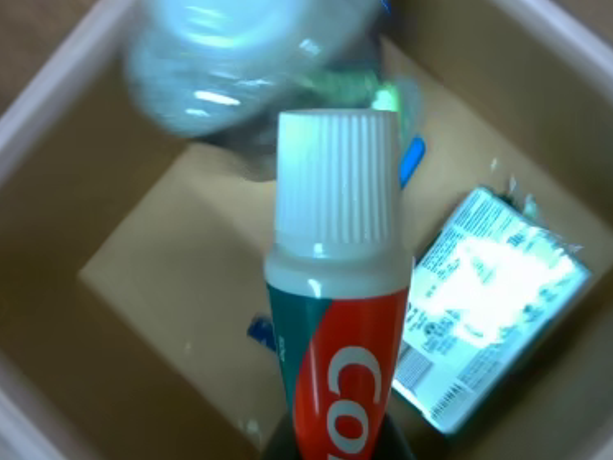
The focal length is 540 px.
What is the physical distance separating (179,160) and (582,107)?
0.174m

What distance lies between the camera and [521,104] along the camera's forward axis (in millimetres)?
199

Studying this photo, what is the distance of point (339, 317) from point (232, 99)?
0.331ft

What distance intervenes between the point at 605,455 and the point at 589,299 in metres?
0.107

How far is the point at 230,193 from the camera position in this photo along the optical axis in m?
0.253

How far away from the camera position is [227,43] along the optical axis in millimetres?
139

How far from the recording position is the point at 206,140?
0.172m

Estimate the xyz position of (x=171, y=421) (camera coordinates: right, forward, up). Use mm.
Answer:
(-52, 207, -74)

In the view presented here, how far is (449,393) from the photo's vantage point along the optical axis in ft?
0.671

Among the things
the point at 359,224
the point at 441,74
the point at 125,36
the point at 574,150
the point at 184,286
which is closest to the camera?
the point at 359,224

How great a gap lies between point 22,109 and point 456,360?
6.78 inches

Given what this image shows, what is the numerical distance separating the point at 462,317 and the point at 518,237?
0.038 metres

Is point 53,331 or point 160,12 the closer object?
point 160,12

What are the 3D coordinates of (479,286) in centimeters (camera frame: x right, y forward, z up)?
(6.8, 20.5, -2.2)

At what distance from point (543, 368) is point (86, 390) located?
171 millimetres

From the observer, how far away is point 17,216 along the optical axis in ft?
0.625

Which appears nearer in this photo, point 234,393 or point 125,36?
point 125,36

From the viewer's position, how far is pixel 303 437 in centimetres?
7.4

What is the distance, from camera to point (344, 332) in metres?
0.068

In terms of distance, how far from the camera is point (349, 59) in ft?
0.534

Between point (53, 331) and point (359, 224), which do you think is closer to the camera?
point (359, 224)

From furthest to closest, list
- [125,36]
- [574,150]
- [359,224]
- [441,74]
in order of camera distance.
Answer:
1. [441,74]
2. [574,150]
3. [125,36]
4. [359,224]

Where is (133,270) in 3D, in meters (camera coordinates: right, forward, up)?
(-0.082, 0.258, -0.019)
